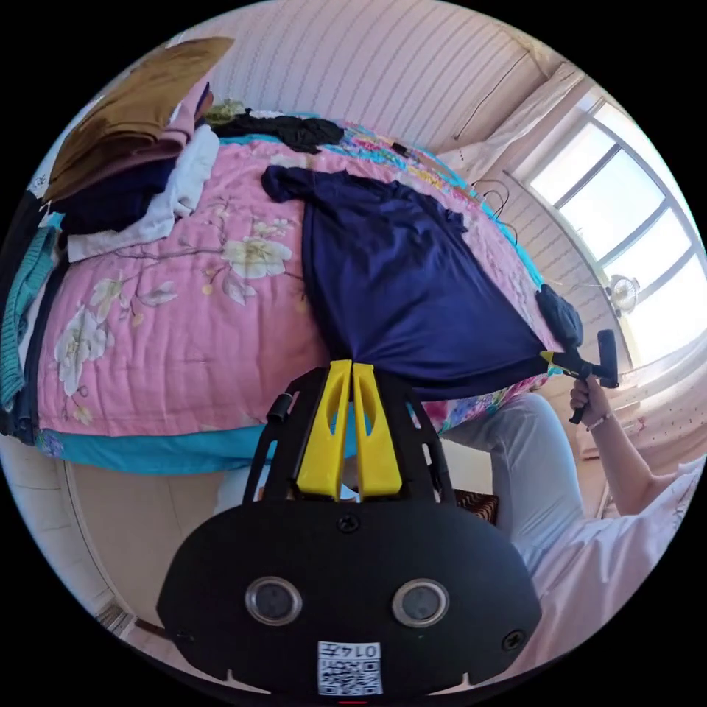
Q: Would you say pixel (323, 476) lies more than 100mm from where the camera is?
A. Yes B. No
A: B.
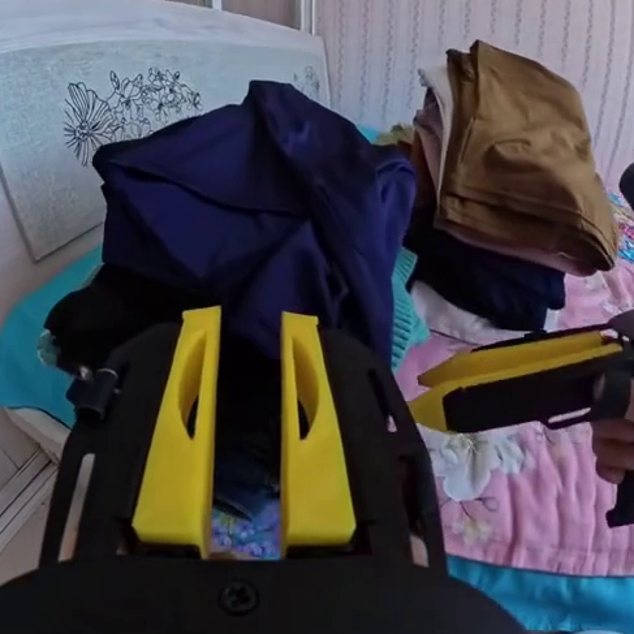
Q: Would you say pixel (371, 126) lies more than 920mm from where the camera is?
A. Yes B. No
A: A.
